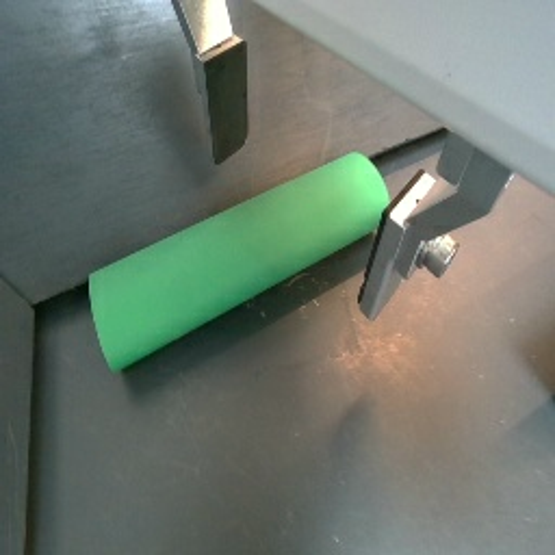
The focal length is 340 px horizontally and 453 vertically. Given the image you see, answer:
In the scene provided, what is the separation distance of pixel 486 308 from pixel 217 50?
0.160 metres

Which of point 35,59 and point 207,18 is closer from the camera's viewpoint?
point 207,18

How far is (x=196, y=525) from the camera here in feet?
0.413

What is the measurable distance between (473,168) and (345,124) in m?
0.139

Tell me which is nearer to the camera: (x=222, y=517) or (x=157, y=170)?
(x=222, y=517)

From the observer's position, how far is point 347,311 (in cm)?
17.3

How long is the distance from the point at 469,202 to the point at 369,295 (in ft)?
0.156

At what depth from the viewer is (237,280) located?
6.23 inches

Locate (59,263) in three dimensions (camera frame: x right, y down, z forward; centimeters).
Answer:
(-11.1, -0.7, 17.6)

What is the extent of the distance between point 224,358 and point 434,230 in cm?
10.2

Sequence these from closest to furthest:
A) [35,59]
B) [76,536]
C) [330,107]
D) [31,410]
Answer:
1. [76,536]
2. [31,410]
3. [35,59]
4. [330,107]

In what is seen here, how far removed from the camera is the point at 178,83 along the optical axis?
192mm

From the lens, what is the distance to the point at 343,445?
5.45 inches

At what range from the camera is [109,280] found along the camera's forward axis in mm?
151

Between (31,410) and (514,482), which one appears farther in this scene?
(31,410)

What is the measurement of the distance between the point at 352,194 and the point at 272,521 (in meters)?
0.120

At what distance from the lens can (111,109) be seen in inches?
7.19

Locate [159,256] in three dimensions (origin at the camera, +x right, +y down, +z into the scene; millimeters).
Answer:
(-52, -8, 158)

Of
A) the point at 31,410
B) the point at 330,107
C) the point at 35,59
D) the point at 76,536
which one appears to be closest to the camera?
the point at 76,536

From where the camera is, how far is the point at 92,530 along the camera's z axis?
127 millimetres

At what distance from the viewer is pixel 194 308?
0.153 m

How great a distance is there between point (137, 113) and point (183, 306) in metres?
0.092

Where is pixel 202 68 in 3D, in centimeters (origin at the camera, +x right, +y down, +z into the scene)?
(-3.0, -7.0, 15.0)
